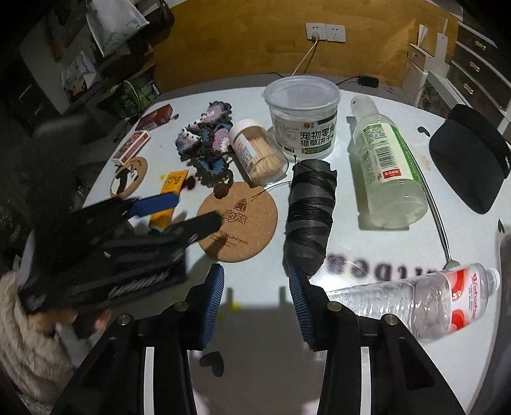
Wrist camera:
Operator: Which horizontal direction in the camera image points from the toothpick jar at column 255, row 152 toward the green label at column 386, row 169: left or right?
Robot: right
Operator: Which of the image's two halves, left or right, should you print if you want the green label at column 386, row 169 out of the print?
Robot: left
